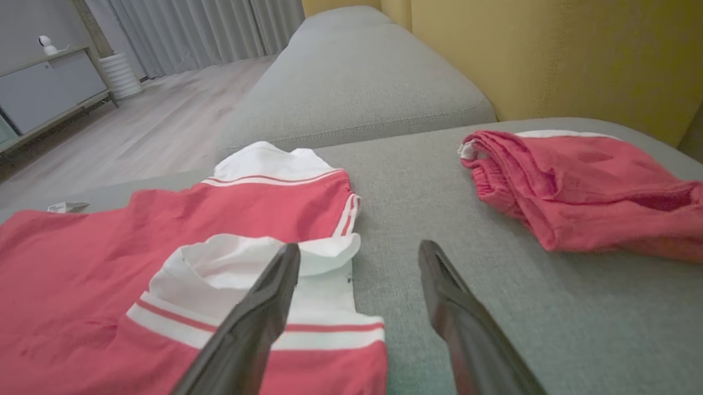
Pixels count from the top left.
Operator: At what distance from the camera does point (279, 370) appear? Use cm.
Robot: roughly 14.3 centimeters
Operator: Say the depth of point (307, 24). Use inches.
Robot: roughly 75.1 inches
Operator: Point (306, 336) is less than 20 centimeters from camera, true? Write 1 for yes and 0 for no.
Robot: 1
